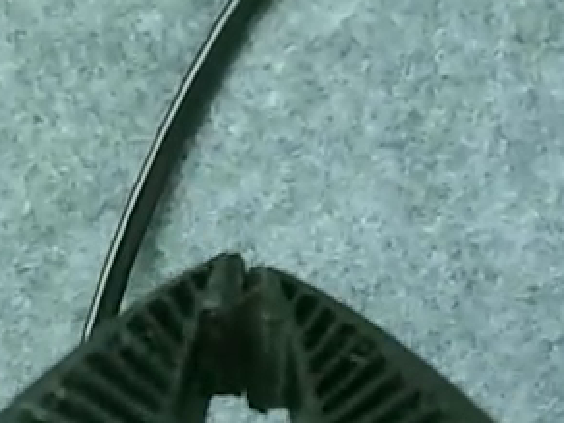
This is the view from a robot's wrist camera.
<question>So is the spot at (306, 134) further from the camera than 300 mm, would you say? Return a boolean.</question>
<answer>False</answer>
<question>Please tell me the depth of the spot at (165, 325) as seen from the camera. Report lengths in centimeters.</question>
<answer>11.3</answer>
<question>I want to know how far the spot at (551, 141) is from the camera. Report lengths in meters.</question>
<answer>0.172</answer>
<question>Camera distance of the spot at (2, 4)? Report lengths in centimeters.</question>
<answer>16.6</answer>
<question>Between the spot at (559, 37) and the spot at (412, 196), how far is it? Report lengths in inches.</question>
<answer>1.7</answer>
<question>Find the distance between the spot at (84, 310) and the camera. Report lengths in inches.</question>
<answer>7.1</answer>
